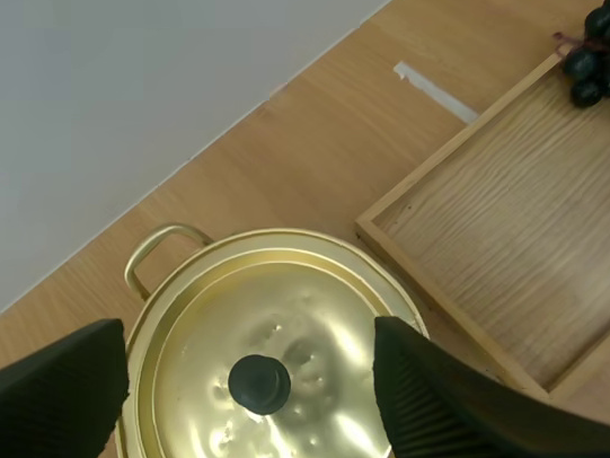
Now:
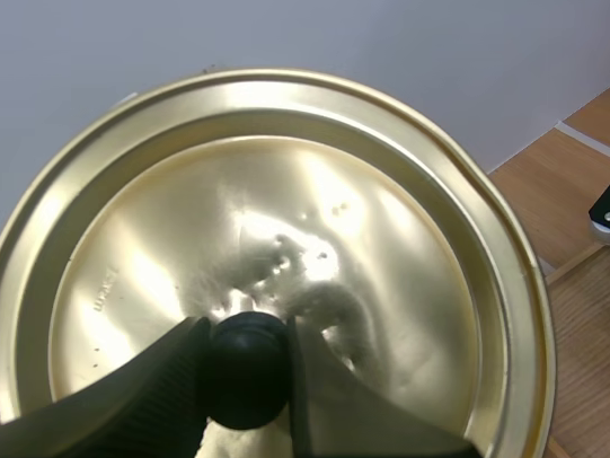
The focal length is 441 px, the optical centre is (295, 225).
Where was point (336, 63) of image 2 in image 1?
out of view
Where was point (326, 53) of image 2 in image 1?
out of view
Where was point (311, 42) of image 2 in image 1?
out of view
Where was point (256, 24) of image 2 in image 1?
out of view
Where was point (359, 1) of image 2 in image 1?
out of view
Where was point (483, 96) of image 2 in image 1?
out of view
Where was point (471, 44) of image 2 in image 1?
out of view
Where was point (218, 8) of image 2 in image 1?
out of view
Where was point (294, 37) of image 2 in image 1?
out of view
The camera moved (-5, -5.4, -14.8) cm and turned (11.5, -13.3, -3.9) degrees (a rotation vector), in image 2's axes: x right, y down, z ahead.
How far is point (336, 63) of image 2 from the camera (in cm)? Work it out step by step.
Same point in image 1: out of view, so can't triangulate
Estimated depth ≈ 34.7 cm
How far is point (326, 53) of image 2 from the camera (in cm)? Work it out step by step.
Same point in image 1: out of view, so can't triangulate
Estimated depth ≈ 33.8 cm
